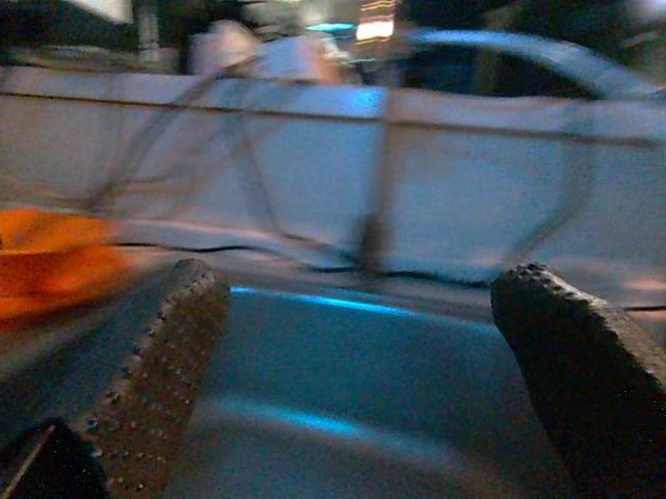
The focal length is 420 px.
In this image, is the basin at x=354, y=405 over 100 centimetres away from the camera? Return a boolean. False
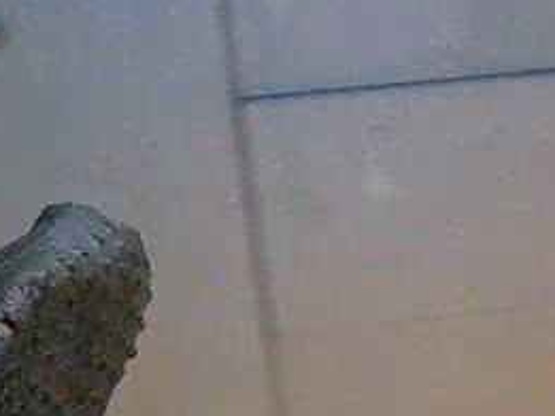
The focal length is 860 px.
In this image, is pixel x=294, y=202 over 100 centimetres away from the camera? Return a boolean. False
